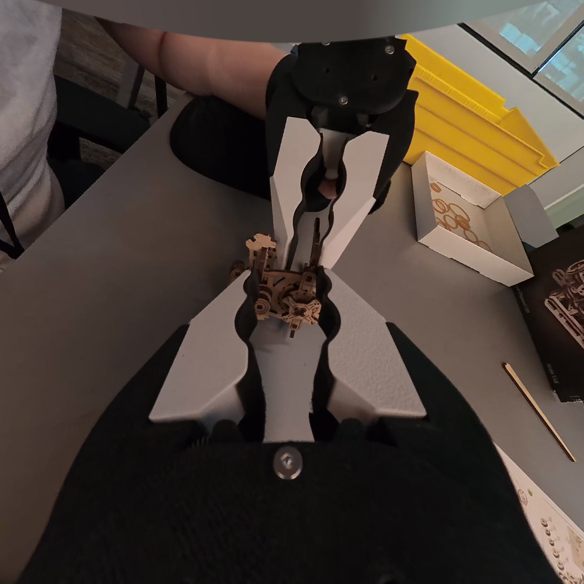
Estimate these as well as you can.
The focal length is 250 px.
what depth is the grey table at x=95, y=284 at approximately 16.6 cm
So how far away from us is the small light wooden model assembly at x=284, y=300 in this picture? approximately 15.6 cm
Depth ordering question: the dark model box at x=562, y=316 in front of the point at x=149, y=160 relative to the camera? Reply YES or NO. NO
From where the camera sits, does the point at x=509, y=48 lie nearer than the point at x=280, y=271? Reply YES or NO. NO
What's the camera depth reading for the point at x=375, y=254? approximately 28.8 cm
Could you estimate how far the point at x=175, y=85 is from the camera? approximately 28.9 cm
